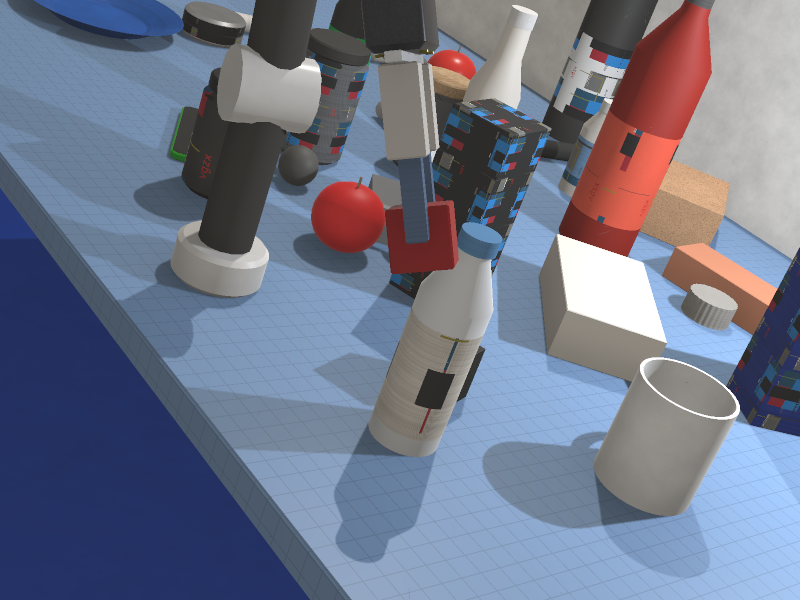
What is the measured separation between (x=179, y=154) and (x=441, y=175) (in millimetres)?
304

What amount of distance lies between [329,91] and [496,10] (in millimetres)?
792

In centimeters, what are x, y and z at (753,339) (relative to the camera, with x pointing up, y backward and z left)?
(-3.8, -113.4, -33.9)

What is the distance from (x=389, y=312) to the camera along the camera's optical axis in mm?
1069

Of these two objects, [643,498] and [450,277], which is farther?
[643,498]

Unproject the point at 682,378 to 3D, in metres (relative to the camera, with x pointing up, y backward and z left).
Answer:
(-0.063, -0.950, -0.227)

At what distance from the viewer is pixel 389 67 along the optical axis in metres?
0.63

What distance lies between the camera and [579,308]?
1.09 m

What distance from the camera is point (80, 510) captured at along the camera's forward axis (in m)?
2.10

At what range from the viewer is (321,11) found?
6.353 ft

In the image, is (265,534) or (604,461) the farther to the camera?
(604,461)

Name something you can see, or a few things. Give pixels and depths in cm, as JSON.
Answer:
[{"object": "plate", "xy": [117, 17], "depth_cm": 154.9}]

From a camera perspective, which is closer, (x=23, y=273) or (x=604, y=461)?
(x=604, y=461)

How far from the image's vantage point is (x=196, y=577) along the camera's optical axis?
2.05 m

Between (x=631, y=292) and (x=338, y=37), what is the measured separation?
0.43m

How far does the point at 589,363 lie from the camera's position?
1098 mm

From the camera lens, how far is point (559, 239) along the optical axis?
1.23 m

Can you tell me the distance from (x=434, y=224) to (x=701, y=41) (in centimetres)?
71.6
